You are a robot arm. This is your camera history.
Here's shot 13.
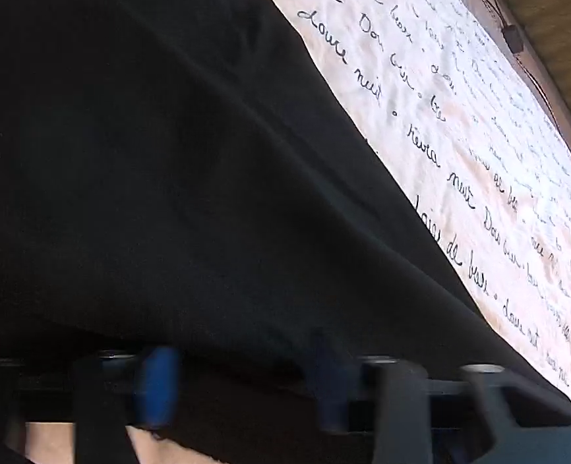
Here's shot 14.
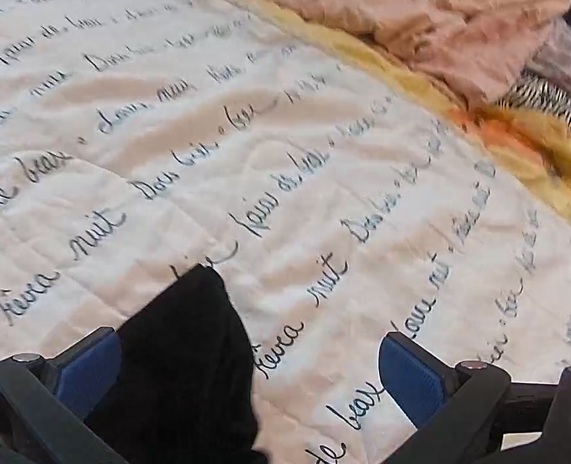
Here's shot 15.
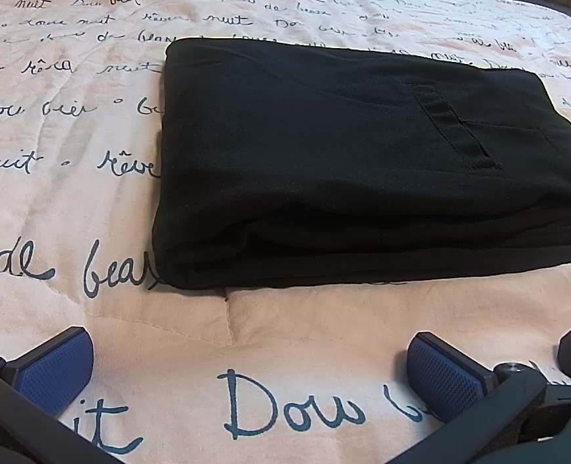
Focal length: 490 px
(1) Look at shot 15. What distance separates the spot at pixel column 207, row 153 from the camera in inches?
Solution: roughly 7.2 in
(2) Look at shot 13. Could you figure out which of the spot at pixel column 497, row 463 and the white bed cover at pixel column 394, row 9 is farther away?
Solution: the white bed cover at pixel column 394, row 9
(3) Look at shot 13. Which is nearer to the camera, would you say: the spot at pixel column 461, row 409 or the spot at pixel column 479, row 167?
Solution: the spot at pixel column 461, row 409
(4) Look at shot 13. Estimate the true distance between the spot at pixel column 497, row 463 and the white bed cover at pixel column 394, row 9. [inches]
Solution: roughly 17.7 in
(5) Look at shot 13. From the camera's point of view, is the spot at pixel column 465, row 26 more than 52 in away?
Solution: no
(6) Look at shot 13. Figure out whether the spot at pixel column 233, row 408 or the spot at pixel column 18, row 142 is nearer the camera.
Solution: the spot at pixel column 18, row 142
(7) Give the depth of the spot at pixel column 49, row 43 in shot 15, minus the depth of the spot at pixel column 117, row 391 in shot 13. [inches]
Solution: 9.9 in
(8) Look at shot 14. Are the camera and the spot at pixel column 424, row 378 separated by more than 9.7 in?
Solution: no
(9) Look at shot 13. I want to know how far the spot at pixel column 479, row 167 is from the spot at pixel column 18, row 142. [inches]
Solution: roughly 16.4 in
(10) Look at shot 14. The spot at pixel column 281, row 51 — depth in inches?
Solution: roughly 18.1 in
